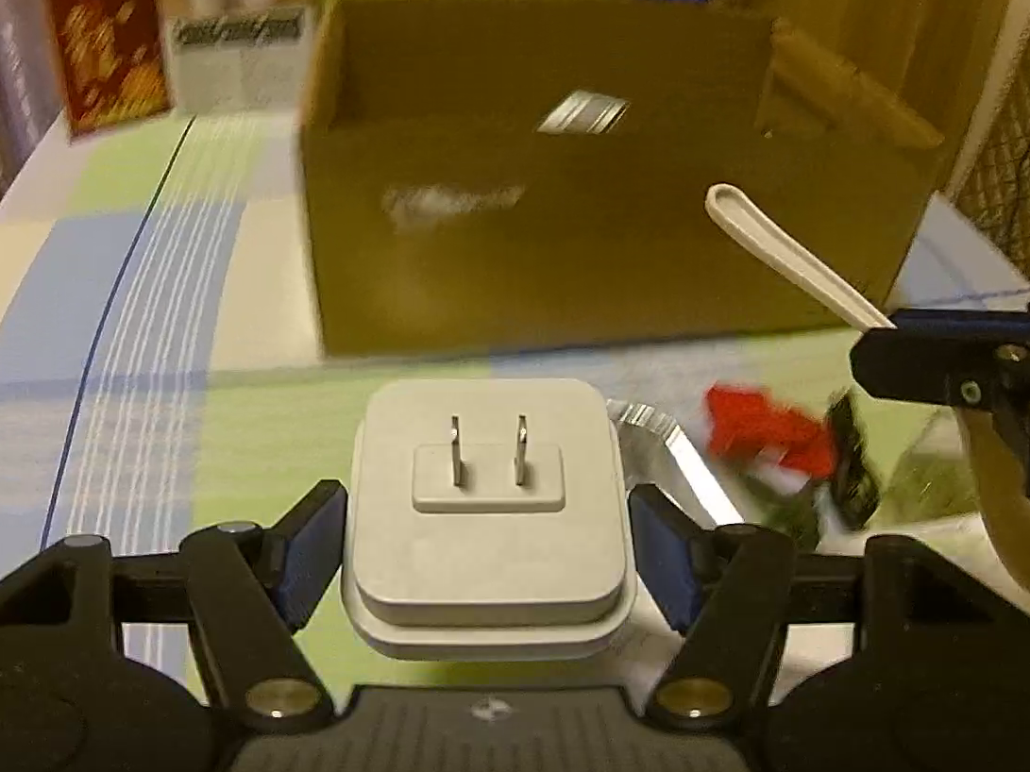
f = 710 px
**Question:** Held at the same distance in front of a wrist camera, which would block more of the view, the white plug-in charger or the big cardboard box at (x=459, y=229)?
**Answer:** the big cardboard box

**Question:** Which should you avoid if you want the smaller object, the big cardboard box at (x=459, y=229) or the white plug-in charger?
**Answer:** the big cardboard box

